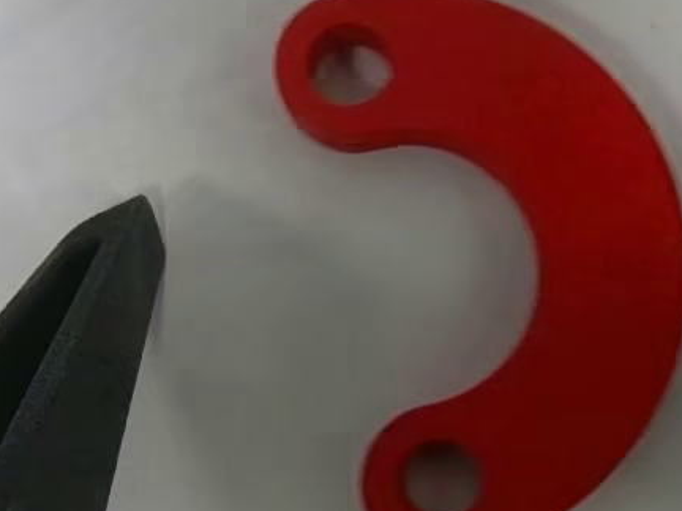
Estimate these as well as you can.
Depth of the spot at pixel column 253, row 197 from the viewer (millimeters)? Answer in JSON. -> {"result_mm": 132}
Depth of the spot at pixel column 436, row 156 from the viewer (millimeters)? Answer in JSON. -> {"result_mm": 129}
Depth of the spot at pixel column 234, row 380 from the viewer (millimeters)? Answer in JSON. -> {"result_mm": 130}
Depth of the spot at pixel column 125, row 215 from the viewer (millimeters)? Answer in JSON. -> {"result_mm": 121}
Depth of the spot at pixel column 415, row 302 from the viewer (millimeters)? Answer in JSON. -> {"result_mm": 128}
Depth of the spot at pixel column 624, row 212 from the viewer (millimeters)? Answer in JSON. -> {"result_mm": 119}
